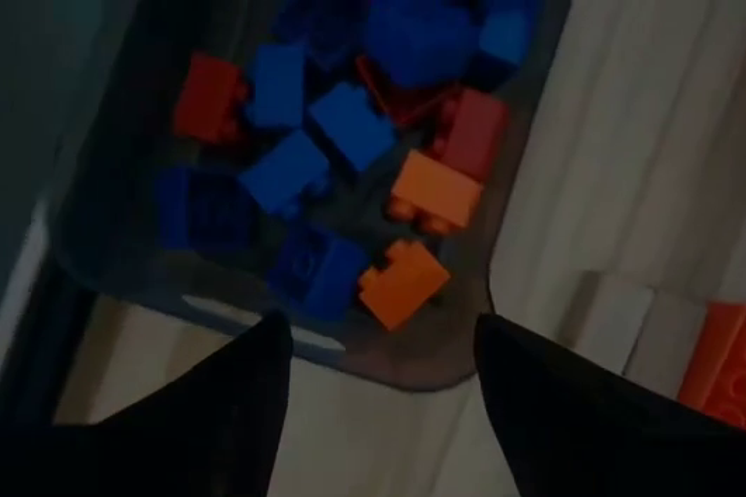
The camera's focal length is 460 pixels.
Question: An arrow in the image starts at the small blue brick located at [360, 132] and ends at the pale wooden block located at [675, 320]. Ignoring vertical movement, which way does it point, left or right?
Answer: right

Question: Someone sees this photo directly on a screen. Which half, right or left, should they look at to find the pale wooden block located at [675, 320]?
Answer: right

